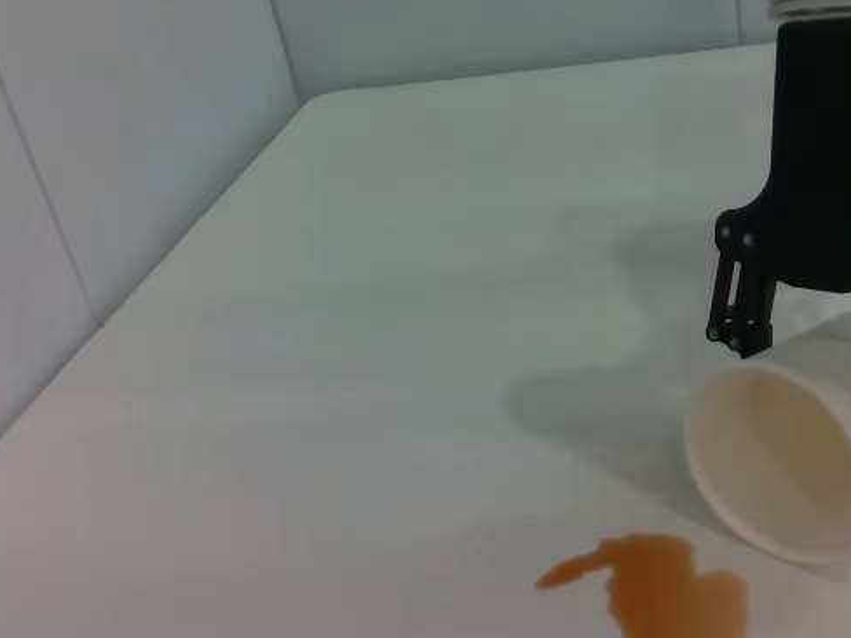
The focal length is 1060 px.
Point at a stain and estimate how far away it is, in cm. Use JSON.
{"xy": [656, 593], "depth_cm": 37.4}
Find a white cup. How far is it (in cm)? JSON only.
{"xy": [792, 459], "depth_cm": 37.9}
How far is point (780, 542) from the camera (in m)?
0.382
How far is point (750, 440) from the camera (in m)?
0.388
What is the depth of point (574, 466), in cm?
44.3
